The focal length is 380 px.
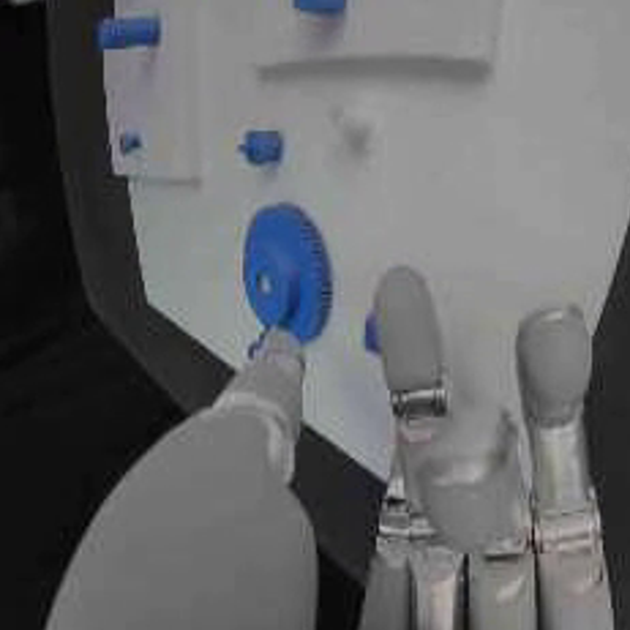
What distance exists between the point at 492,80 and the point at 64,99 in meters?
0.590

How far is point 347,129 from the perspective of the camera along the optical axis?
0.143m

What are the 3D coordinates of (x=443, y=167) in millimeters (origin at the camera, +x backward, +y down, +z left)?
(-131, -45, -45)

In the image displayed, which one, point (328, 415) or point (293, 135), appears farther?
point (328, 415)

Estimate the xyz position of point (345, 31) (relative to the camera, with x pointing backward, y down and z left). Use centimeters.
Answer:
(-13.6, -8.9, -0.9)

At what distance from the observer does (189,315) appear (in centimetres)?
32.2

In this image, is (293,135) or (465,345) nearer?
(465,345)

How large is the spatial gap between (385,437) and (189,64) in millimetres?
211

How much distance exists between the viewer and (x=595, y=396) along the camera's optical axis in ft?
0.372

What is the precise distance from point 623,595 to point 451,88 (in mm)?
186

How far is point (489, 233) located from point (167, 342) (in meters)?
0.349

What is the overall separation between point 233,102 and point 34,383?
3.798 feet

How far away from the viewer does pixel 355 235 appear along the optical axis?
0.168 metres

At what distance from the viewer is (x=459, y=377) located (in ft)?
0.487

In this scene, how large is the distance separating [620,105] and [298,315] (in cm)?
15.3

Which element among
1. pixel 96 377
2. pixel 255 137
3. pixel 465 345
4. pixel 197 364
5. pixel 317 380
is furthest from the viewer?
pixel 96 377

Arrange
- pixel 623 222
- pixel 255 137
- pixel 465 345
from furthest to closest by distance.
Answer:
1. pixel 255 137
2. pixel 465 345
3. pixel 623 222

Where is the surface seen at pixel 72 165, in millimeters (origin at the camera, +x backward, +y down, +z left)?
(-509, -204, 365)

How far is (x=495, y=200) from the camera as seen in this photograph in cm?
12.1

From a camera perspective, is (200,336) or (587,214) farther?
(200,336)

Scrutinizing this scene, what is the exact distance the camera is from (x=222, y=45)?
0.646ft

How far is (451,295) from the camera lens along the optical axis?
0.142 meters

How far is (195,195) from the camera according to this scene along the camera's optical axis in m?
0.257
